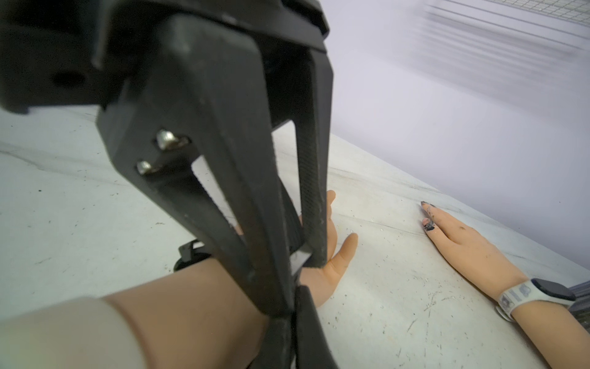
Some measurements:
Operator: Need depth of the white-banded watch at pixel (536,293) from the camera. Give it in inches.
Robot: The estimated depth of the white-banded watch at pixel (536,293) from the camera is 8.1 inches.
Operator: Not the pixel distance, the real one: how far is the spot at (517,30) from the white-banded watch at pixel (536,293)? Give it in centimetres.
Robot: Measured point to point, the spot at (517,30) and the white-banded watch at pixel (536,293) are 42.8 centimetres apart.
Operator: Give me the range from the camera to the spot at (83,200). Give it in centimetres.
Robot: The distance between the lens and the spot at (83,200) is 18.2 centimetres.
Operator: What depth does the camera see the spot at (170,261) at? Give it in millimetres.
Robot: In this image, the depth of the spot at (170,261) is roughly 165 millimetres.
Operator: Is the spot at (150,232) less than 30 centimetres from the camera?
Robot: Yes
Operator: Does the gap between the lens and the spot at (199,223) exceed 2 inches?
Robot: Yes
